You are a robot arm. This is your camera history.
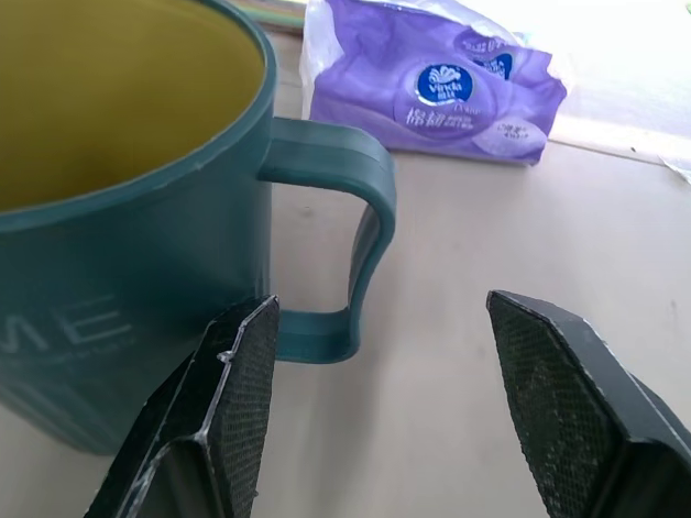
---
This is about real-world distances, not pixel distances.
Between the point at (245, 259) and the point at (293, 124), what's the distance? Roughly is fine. 29 millimetres.
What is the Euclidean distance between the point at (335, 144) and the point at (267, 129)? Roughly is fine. 18 millimetres.
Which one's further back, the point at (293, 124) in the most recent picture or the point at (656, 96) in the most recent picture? The point at (656, 96) in the most recent picture.
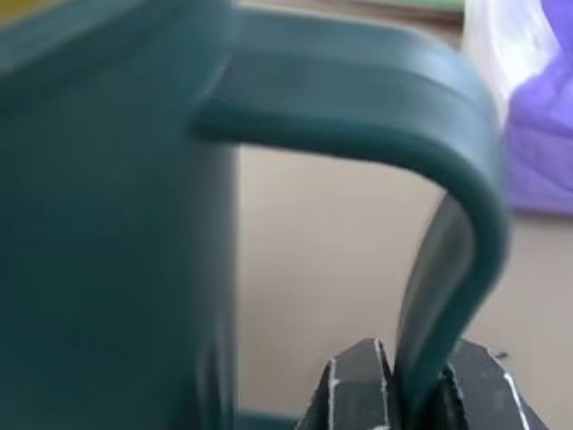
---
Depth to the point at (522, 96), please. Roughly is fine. 166 millimetres.
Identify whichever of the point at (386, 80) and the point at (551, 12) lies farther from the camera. The point at (551, 12).
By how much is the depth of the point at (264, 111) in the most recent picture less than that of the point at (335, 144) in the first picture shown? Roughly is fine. 29 millimetres.
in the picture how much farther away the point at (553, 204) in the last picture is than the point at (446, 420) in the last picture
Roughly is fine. 102 millimetres.
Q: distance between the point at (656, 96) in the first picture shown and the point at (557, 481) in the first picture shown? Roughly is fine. 327 millimetres.
